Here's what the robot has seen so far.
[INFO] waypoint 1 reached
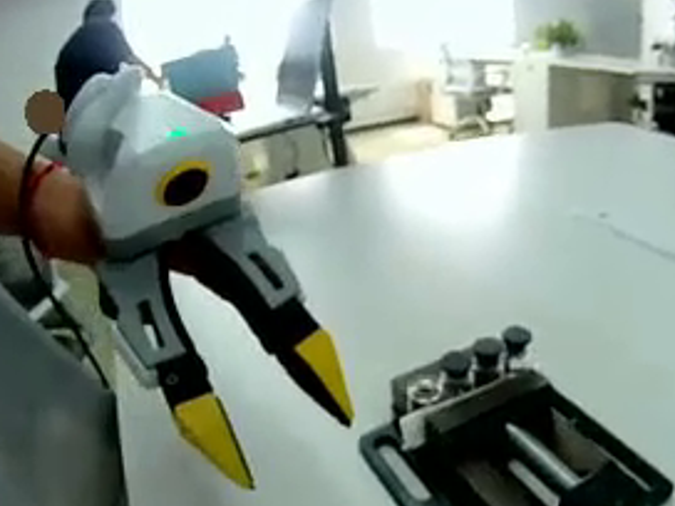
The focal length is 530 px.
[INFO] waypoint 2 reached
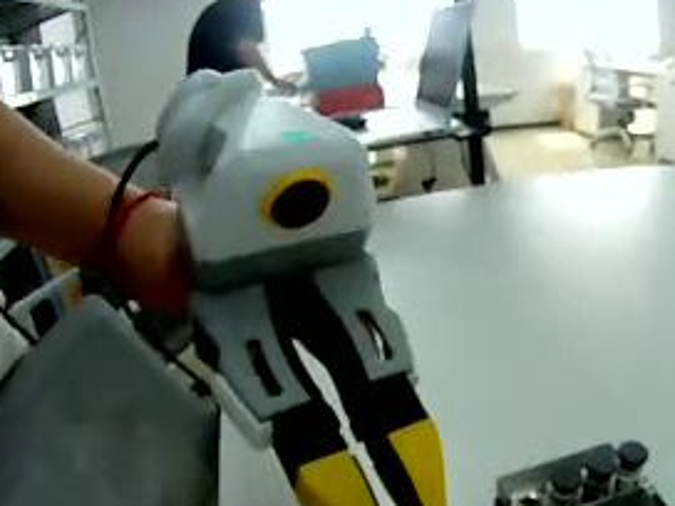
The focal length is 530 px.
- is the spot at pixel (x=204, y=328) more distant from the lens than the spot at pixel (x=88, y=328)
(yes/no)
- No.
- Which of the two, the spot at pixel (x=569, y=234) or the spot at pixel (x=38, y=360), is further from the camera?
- The spot at pixel (x=569, y=234).
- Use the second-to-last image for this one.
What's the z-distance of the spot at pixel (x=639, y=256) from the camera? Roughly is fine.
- Roughly 514 mm.
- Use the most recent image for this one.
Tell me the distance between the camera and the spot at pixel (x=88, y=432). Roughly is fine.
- Roughly 339 mm.
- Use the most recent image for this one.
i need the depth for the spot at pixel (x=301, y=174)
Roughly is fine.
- Roughly 189 mm.
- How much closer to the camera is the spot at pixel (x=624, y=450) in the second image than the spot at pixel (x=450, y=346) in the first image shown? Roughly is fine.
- 165 mm.
